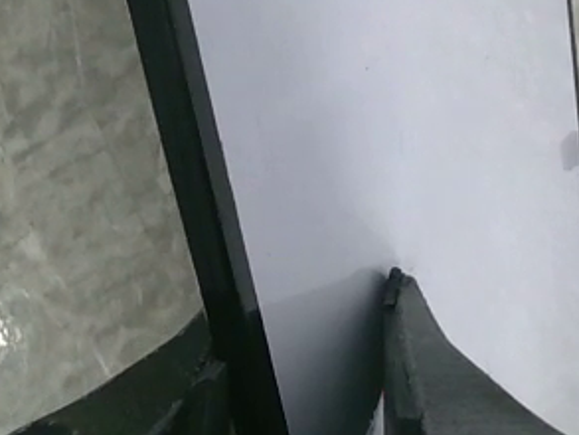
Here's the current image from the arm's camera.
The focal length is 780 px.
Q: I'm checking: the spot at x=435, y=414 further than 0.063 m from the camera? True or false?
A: True
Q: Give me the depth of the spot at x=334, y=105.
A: About 13.4 cm from the camera.
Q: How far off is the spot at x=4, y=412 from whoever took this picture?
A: 29.9 cm or so.
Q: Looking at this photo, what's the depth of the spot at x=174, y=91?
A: Around 10.2 cm.
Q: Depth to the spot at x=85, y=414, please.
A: Its depth is about 8.3 cm.
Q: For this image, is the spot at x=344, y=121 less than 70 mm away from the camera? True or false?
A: False
